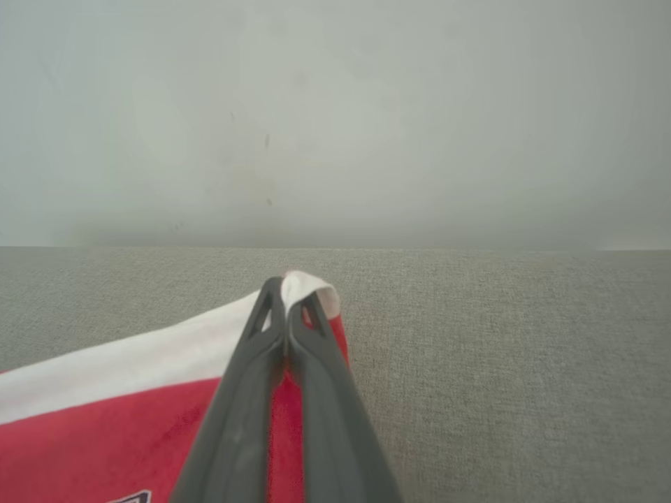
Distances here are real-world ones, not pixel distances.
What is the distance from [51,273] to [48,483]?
0.206 meters

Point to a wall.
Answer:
[300,104]

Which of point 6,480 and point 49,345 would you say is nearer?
point 6,480

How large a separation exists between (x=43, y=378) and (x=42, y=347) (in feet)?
0.153

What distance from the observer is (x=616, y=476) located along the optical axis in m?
0.139

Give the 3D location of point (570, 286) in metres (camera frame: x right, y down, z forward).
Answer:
(0.133, 0.020, 0.209)

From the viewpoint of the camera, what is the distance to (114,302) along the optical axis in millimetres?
250

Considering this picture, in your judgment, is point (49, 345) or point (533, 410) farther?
point (49, 345)

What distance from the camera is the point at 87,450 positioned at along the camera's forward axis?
0.164 meters

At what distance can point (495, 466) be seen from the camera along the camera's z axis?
0.145 m

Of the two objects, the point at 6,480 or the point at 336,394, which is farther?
the point at 6,480

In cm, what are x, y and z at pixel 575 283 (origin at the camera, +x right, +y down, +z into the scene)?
(13.6, 1.9, 21.0)

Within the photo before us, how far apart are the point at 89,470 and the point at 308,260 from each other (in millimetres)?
175

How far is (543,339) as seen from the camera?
0.185 metres

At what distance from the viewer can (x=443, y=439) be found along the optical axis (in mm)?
154

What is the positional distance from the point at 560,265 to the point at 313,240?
31.0 centimetres

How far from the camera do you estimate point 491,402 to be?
0.164 m

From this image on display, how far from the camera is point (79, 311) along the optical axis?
0.246 metres
